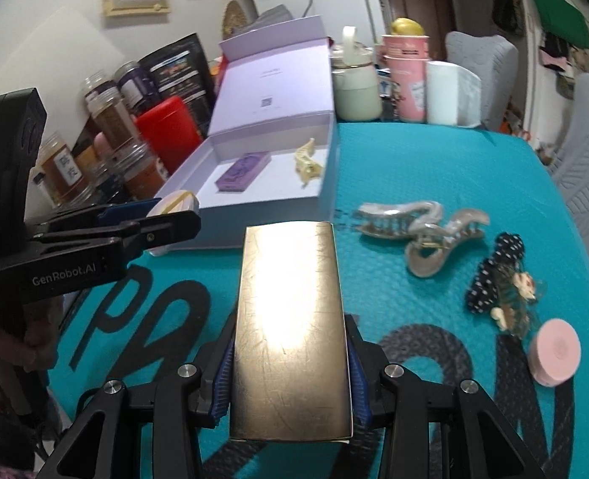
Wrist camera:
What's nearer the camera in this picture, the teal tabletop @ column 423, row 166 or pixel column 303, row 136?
teal tabletop @ column 423, row 166

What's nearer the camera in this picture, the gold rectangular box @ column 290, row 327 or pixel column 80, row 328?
gold rectangular box @ column 290, row 327

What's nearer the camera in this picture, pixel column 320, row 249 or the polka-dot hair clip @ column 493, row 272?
pixel column 320, row 249

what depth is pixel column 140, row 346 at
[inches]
8.3

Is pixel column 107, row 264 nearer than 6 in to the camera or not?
yes

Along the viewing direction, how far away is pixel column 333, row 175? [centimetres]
30.3

